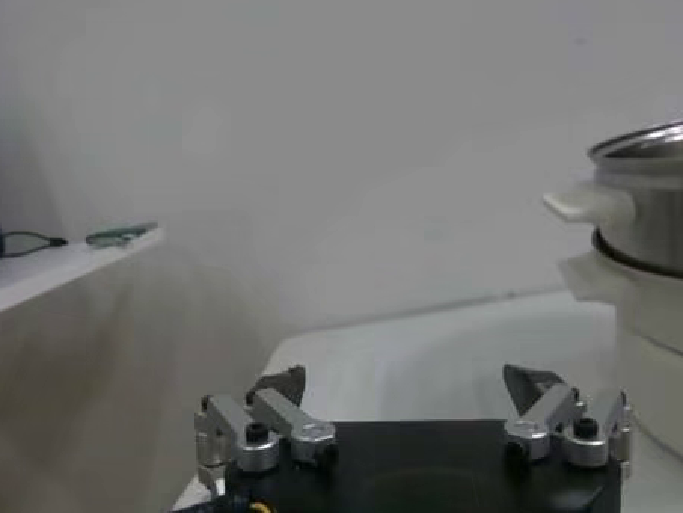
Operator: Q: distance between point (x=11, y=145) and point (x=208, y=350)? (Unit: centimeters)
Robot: 42.5 centimeters
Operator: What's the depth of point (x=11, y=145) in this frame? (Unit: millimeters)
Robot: 777 millimeters
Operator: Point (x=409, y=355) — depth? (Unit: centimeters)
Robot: 60.2 centimeters
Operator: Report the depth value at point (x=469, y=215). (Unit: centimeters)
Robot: 68.7 centimeters
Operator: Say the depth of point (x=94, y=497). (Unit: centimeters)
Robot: 91.8 centimeters
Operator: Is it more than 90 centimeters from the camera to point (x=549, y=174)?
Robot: nope
